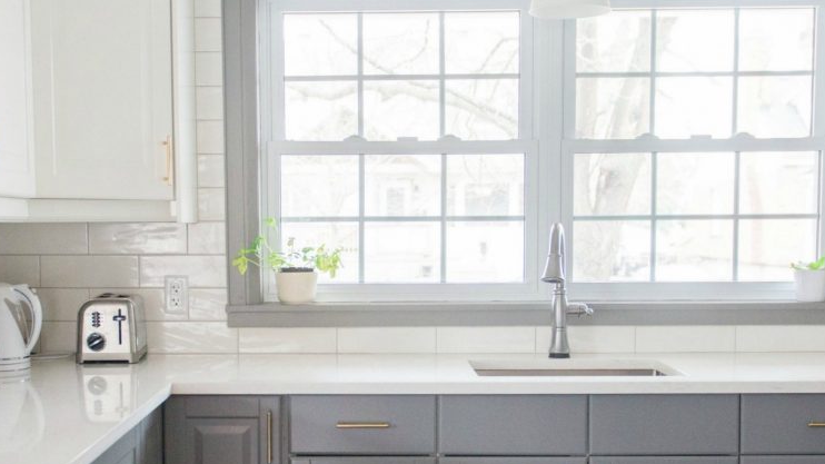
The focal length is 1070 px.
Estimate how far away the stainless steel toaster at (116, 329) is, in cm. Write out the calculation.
Edge pixels: (111, 293), (111, 363)
Real span ≈ 19.4 cm
Span in the image = 363 − 293 = 70 px
Distance = focal length × real span / span in the image = 1070 × 19.4 / 70 = 296.5 cm
